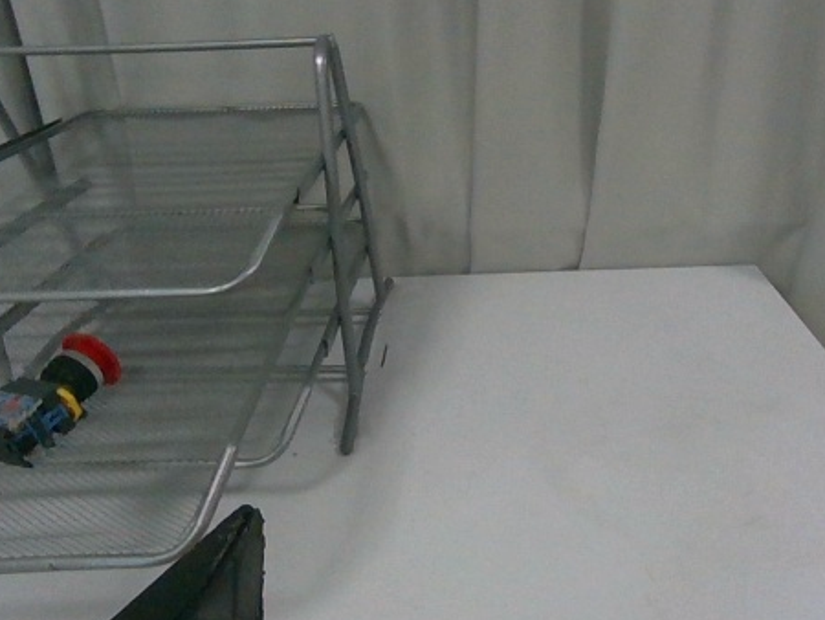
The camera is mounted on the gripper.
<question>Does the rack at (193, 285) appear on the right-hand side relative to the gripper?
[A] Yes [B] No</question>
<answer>B</answer>
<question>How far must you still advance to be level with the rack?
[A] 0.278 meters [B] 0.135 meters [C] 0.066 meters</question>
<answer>A</answer>
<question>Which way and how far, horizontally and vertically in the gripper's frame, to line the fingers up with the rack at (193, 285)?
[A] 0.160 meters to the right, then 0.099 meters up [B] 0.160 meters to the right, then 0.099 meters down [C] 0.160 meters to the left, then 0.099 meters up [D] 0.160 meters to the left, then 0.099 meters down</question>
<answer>D</answer>
